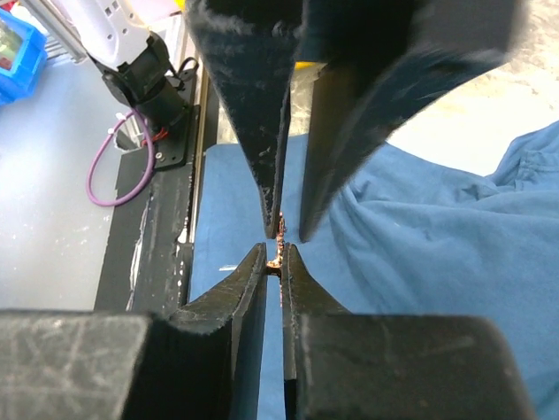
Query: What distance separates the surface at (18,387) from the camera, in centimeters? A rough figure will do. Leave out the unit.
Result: 3
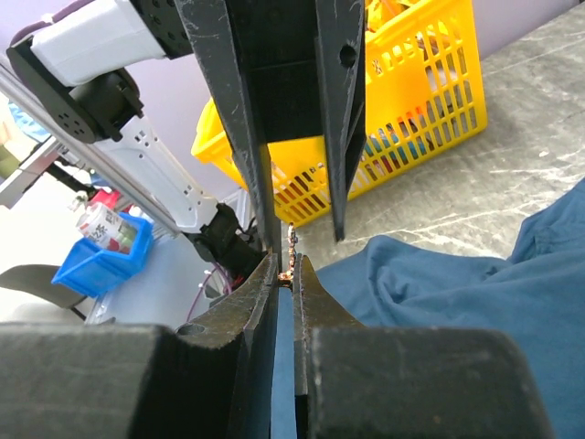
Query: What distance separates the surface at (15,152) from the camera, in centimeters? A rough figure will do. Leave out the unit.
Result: 236
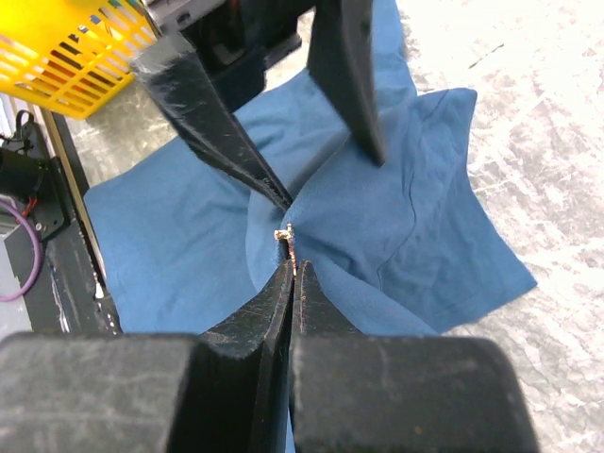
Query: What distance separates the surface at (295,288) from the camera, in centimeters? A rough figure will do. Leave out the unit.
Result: 11
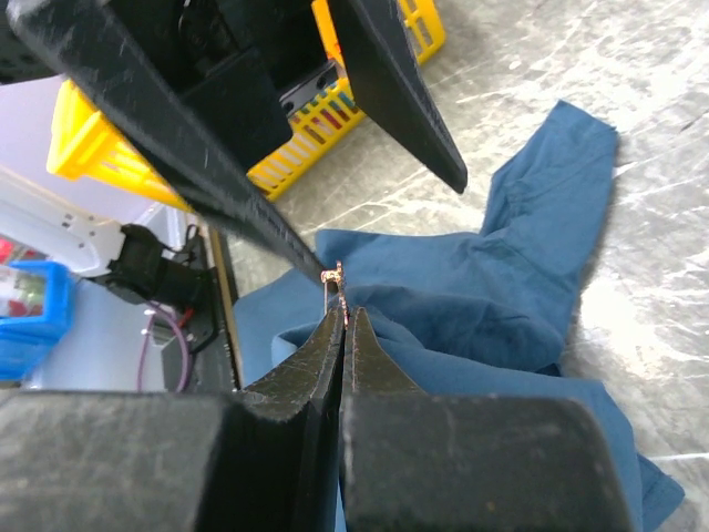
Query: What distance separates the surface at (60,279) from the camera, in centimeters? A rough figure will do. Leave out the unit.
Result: 87
